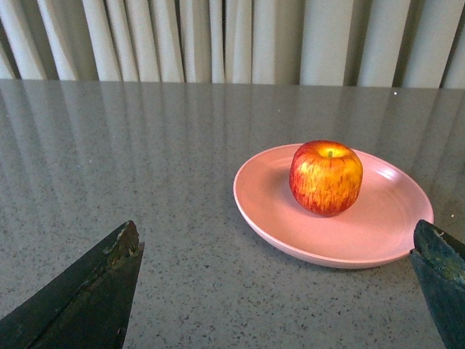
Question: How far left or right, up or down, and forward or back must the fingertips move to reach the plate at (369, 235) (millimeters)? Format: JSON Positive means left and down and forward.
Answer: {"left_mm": -114, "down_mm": 152, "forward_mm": 154}

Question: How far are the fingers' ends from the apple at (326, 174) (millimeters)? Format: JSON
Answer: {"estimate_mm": 211}

